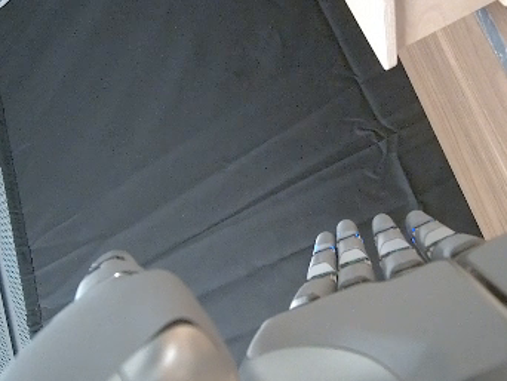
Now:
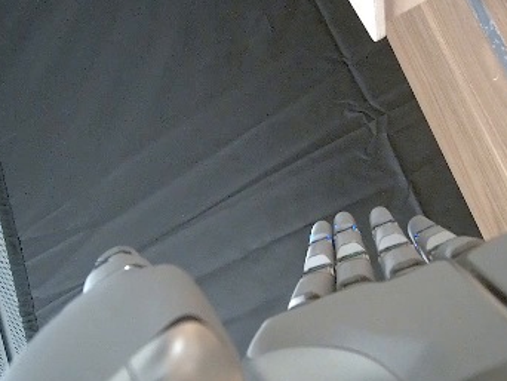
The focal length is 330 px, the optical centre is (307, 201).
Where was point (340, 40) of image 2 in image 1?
[351, 58]
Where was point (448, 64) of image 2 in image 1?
[461, 87]
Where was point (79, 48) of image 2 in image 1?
[94, 61]
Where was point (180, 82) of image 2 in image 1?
[191, 96]
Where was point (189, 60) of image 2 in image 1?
[200, 75]
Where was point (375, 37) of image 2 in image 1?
[387, 64]
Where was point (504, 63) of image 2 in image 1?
out of view
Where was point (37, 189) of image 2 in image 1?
[49, 199]
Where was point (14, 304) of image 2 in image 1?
[22, 313]
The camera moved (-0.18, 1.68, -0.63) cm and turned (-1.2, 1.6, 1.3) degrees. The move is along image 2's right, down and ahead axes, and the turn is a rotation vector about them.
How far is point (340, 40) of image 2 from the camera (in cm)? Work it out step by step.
Same point in image 1: (351, 58)
Lens distortion: small, but non-square pixels can throw off triangulation
Estimated depth ≈ 59.7 cm
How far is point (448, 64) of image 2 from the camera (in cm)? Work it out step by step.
Same point in image 1: (461, 87)
Lens distortion: small, but non-square pixels can throw off triangulation
Estimated depth ≈ 40.9 cm
